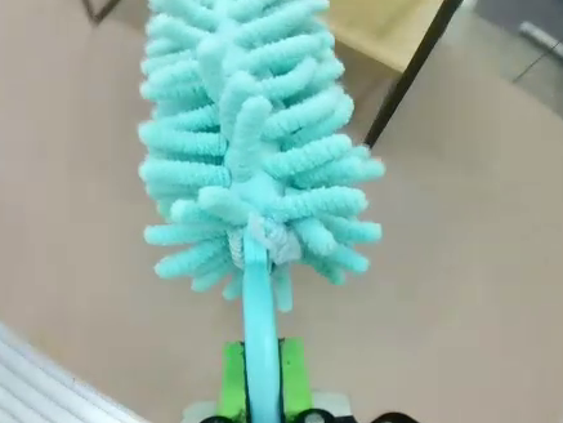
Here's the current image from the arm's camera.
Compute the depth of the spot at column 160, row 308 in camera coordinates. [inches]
18.5 inches
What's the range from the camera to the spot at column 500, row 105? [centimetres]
57.6 centimetres
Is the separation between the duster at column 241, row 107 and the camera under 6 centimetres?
no
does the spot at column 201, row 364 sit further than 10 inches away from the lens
yes
